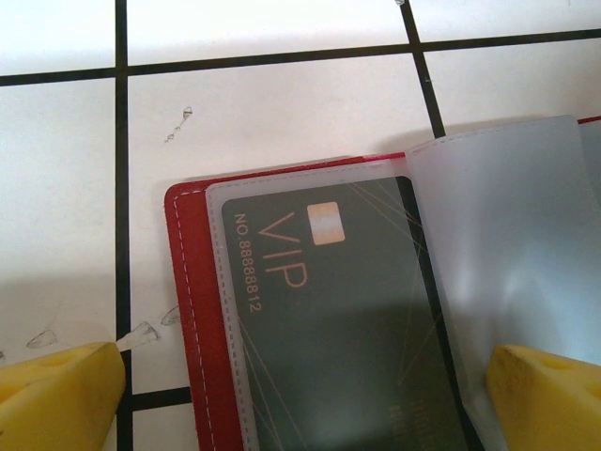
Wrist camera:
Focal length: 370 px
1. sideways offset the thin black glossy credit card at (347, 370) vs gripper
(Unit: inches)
right: 0.4 inches
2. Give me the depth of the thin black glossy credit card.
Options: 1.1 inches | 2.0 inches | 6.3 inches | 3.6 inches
3.6 inches
